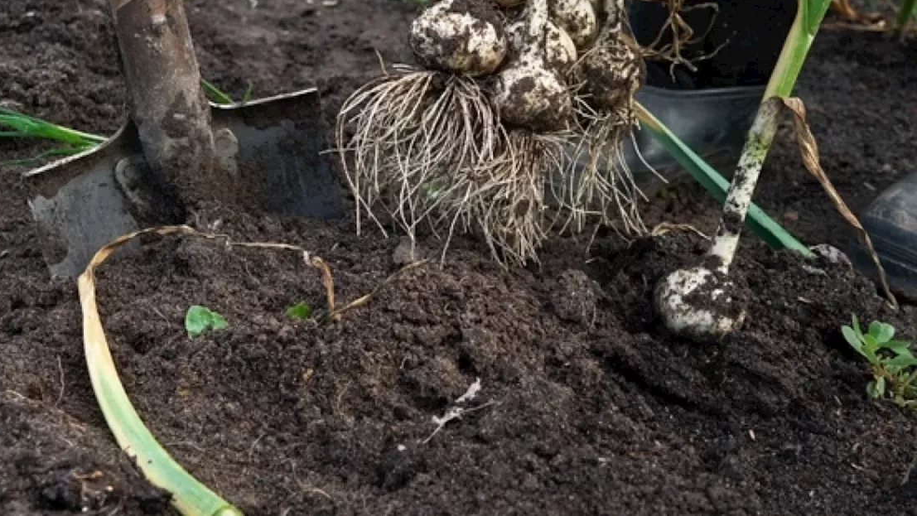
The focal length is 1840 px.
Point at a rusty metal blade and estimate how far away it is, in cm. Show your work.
Position in the image: (137, 200)
Endpoints: (36, 216), (325, 143)
Size in pixels = sqrt((325 - 36)^2 + (216 - 143)^2) = 298 px
True size ≈ 20.1 cm
Depth = focal length * true size / size in pixels = 1840 * 20.1 / 298 = 124.1 cm
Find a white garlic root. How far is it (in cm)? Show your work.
Position in the image: (417, 148)
Endpoints: (359, 231), (455, 76)
Size in pixels = sqrt((455 - 359)^2 + (231 - 76)^2) = 182 px
True size ≈ 11.9 cm
Depth = focal length * true size / size in pixels = 1840 * 11.9 / 182 = 120.3 cm
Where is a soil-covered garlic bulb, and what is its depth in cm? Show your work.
Position in the image: (534, 81)
Endpoints: (530, 129), (549, 23)
Size in pixels = sqrt((549 - 530)^2 + (129 - 23)^2) = 108 px
True size ≈ 6.8 cm
Depth = focal length * true size / size in pixels = 1840 * 6.8 / 108 = 115.9 cm
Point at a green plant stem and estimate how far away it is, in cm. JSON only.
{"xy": [788, 77], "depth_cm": 114.2}
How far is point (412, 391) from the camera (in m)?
1.106
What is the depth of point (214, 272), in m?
1.174
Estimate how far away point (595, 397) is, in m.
1.123
